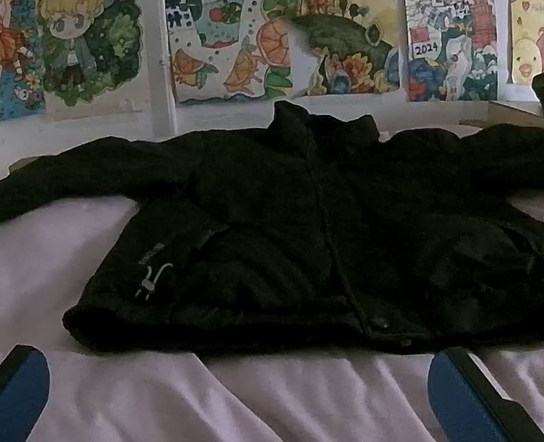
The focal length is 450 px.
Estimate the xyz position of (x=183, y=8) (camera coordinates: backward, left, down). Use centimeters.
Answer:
(-89.4, 18.7, -46.4)

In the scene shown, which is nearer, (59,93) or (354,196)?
(354,196)

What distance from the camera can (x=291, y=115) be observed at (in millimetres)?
847

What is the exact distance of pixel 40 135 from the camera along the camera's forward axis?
96.2 centimetres

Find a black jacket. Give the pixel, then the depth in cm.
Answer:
[349,253], 42.5 cm

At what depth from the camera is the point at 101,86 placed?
3.074ft

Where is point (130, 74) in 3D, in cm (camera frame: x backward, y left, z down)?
(-93.4, 31.1, -32.9)

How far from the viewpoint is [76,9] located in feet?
2.838

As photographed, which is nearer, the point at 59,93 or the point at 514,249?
the point at 514,249

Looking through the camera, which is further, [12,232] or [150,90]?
[150,90]

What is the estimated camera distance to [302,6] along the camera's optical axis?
91.6cm

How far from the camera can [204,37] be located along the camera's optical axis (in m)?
0.921

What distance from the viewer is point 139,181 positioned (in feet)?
1.993

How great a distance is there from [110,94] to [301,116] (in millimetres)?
435

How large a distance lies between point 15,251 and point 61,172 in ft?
0.624

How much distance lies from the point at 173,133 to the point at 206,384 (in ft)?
2.705

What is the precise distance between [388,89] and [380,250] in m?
0.687

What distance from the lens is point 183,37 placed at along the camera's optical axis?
91.7 cm
